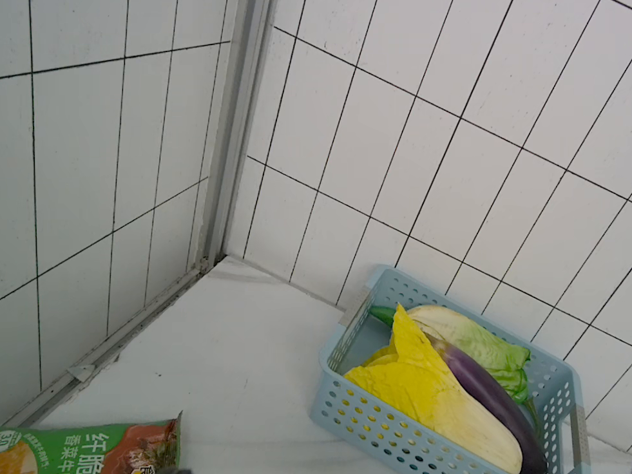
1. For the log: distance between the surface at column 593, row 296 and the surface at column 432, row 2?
38.3 centimetres
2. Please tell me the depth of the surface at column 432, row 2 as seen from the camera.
44.3 centimetres
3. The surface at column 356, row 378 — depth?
41.9 centimetres
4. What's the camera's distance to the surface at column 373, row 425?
42.4 centimetres
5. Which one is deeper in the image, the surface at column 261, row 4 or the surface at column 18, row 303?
the surface at column 261, row 4
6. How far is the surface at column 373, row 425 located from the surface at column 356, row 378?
4.9 centimetres
